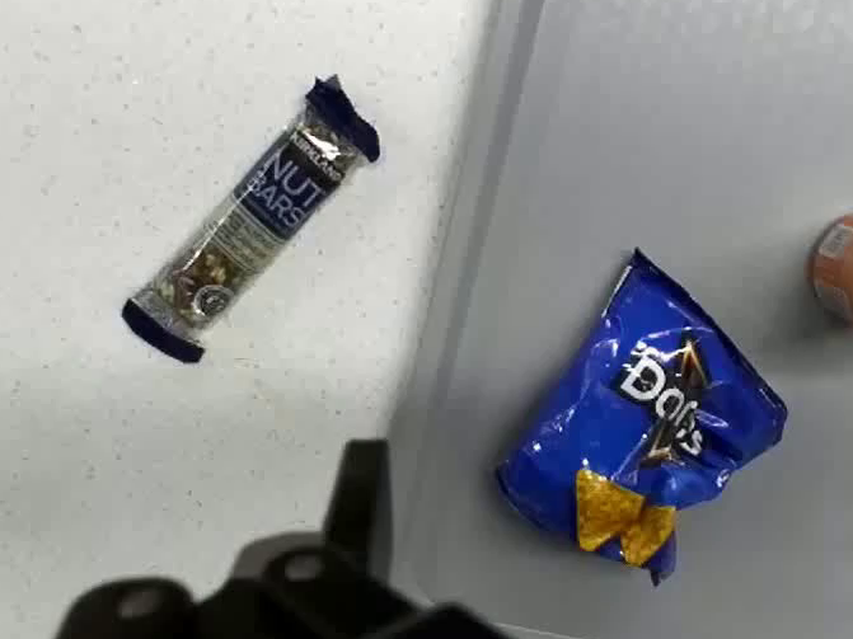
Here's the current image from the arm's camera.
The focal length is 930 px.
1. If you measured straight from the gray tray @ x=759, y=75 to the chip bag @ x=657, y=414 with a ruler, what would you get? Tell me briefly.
17.3 cm or so.
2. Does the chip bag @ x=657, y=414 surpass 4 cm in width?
yes
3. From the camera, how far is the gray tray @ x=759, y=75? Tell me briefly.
I'd estimate 45.3 cm.
